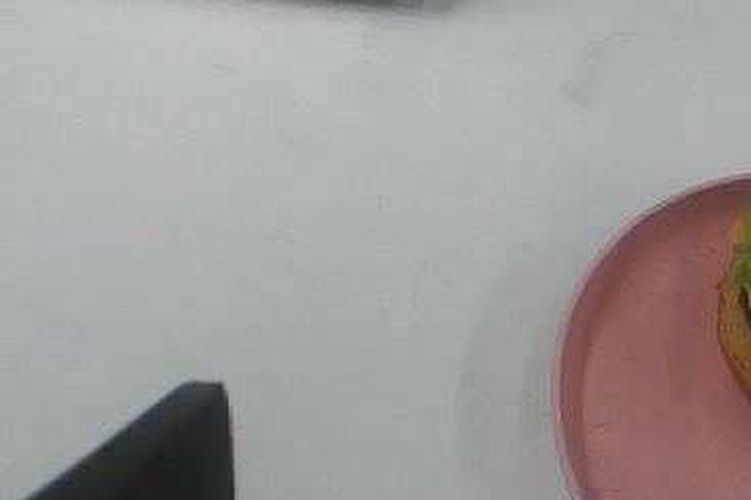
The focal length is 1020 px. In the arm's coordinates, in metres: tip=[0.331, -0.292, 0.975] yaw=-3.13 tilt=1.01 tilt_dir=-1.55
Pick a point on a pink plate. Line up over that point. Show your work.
Pink plate: pixel (682, 482)
Spot straight below the gripper: below the picture
Gap right in the picture: about 0.061 m
Gap up in the picture: about 0.087 m
Picture right, in the arm's axes = (cos(yaw), sin(yaw)) = (cos(-3.13), sin(-3.13)) = (-1.000, -0.012)
Picture up, in the arm's axes = (-sin(yaw), cos(yaw)) = (0.012, -1.000)
Move = gap right * picture right + gap up * picture up = 0.061 * (-1.000, -0.012) + 0.087 * (0.012, -1.000) = (-0.060, -0.088) m
New position = tip + move = (0.331, -0.292) + (-0.060, -0.088) = (0.271, -0.380) m
Distance to move = sqrt((-0.060)^2 + (-0.088)^2) = 0.107 m
Lined up before the move (within 0.02 m)? 0.107 >= 0.02, so no
